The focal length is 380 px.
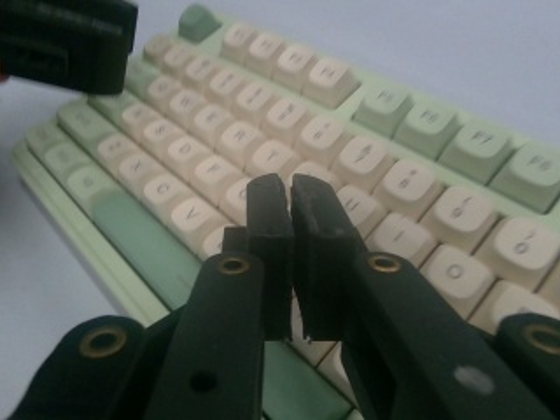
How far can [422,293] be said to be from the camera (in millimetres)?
65

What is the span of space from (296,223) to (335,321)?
2.4 centimetres

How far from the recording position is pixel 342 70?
16.1 cm

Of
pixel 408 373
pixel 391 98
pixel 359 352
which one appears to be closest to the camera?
pixel 408 373

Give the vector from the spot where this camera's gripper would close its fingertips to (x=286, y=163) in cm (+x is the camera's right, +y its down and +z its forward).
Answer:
(0.0, -2.4, 3.2)

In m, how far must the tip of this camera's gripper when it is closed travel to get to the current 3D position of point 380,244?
0.031

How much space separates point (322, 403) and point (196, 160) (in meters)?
0.100

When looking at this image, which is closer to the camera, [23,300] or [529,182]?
[529,182]

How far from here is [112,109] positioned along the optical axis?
178mm

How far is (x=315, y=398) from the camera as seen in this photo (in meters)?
0.102

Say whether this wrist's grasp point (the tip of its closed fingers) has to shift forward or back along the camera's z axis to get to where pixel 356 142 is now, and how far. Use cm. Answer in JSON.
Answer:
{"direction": "forward", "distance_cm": 2.9}

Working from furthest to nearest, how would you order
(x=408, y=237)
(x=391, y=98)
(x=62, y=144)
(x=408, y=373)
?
(x=62, y=144) → (x=391, y=98) → (x=408, y=237) → (x=408, y=373)

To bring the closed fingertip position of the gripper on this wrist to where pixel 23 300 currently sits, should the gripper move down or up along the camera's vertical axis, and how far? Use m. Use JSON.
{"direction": "down", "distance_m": 0.033}

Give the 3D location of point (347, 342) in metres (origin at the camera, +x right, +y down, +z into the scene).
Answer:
(0.014, 0.027, 0.079)

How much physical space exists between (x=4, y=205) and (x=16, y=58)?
9.5 cm

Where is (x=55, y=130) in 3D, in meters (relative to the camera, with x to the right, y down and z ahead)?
(-0.109, -0.039, 0.178)

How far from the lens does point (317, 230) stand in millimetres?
79

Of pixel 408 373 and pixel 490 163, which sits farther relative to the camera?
pixel 490 163

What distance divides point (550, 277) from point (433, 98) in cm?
7.3

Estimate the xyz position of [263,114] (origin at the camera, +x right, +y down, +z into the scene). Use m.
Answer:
(-0.007, -0.041, 0.162)

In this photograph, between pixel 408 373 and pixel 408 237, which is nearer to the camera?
pixel 408 373

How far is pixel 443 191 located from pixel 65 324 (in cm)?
15.3

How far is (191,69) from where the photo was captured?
0.183 meters

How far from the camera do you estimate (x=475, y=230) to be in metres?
0.117

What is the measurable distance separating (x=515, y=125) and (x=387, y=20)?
0.368 feet

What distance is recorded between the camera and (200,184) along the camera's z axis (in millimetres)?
148

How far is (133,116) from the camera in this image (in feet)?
0.568
